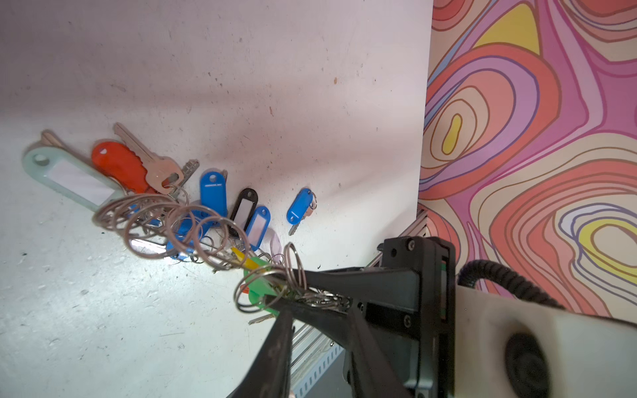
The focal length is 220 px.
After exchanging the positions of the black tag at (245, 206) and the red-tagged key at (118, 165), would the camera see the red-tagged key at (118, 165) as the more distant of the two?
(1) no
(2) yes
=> (2)
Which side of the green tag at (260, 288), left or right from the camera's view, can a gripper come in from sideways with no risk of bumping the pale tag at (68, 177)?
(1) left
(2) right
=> (2)
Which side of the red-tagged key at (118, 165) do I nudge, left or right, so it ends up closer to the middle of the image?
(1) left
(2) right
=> (1)
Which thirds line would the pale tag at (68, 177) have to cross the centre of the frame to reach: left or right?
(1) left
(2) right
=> (2)
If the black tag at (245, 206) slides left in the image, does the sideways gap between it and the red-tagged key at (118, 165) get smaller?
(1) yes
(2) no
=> (1)
